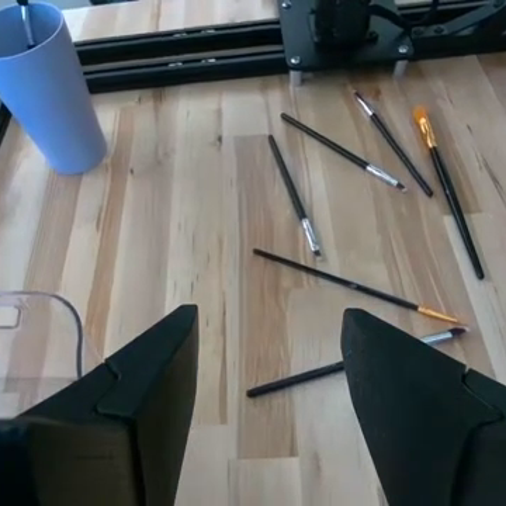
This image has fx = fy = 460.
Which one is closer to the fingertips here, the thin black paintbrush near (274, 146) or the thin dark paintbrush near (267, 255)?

thin dark paintbrush

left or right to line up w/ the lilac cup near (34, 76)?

left

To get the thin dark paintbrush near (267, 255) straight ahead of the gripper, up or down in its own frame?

down

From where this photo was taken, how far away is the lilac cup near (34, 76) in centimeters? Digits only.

34.0

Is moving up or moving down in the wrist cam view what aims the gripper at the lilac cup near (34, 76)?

up

